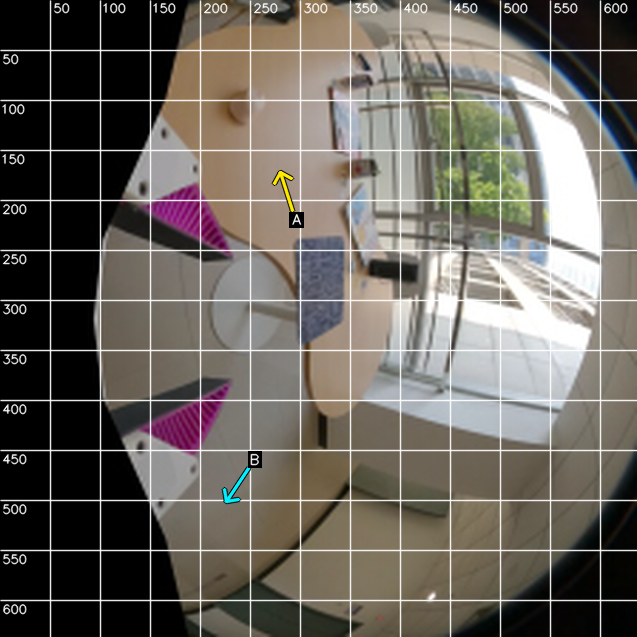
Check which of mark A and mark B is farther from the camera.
mark B
